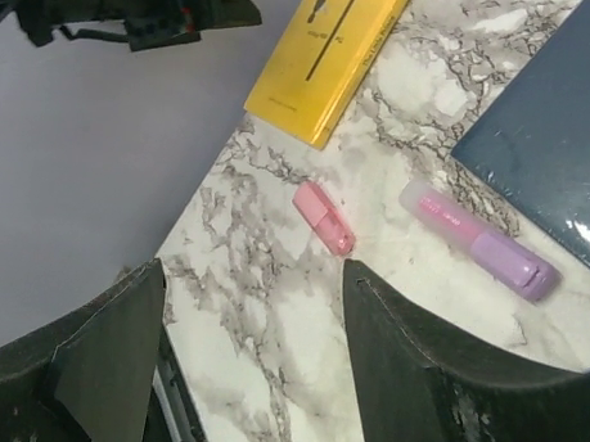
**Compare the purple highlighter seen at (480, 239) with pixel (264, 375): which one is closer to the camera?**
The purple highlighter seen at (480, 239)

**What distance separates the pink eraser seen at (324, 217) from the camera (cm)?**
41.2 cm

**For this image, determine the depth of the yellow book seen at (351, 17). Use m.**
0.471 m

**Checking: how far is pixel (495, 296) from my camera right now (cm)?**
30.4 cm

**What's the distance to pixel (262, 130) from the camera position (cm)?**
54.5 cm

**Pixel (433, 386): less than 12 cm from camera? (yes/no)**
Yes

